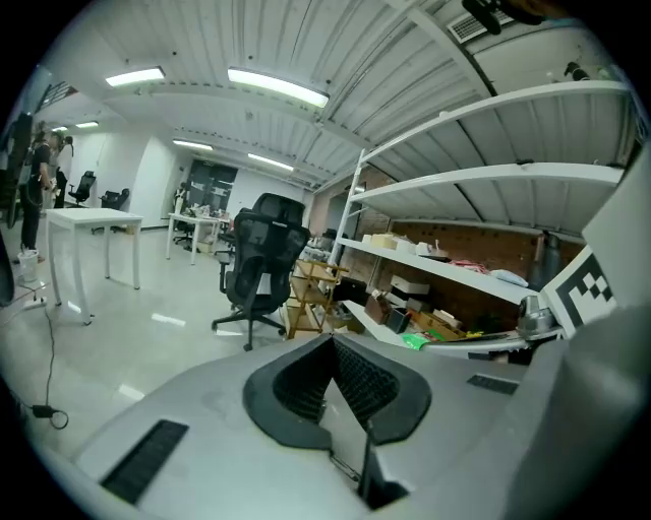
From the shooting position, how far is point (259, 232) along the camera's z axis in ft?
2.874

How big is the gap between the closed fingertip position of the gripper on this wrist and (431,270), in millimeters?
612

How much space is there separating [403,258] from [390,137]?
96.81 inches

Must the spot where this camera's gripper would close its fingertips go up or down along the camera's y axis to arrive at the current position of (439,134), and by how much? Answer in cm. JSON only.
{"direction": "up", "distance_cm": 84.6}

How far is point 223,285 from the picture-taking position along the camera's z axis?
106.6 cm

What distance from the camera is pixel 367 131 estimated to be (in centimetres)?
206.4

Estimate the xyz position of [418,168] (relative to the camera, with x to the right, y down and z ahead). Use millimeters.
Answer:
(800, -829, 1167)

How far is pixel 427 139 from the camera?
30.88 inches

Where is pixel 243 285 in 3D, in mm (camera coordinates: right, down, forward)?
(-593, 184, 966)

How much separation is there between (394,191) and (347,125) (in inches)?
83.40

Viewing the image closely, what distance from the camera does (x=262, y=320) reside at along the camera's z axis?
49.99 inches

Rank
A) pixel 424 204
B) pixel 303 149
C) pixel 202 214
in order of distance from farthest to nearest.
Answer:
pixel 303 149
pixel 202 214
pixel 424 204

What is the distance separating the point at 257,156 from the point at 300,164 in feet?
3.825

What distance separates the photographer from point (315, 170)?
4.038 metres

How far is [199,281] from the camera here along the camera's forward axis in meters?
1.686

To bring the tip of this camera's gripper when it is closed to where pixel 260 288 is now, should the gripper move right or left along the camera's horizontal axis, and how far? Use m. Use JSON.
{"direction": "left", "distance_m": 0.476}

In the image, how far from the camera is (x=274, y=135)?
274.7 cm

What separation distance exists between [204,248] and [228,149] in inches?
117.32

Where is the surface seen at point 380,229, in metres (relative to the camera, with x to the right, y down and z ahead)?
(0.653, -0.389, 1.914)

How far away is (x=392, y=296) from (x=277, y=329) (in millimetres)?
1100

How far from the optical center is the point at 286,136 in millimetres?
2732

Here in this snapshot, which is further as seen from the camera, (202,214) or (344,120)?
(202,214)

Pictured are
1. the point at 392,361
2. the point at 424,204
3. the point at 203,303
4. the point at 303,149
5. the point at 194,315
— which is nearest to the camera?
the point at 392,361

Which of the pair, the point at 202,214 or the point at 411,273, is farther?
the point at 202,214

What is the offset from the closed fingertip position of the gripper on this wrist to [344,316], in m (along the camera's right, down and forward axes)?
(0.115, 0.451, 1.191)

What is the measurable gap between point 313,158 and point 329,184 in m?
0.809

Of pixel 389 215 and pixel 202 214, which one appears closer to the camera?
pixel 389 215
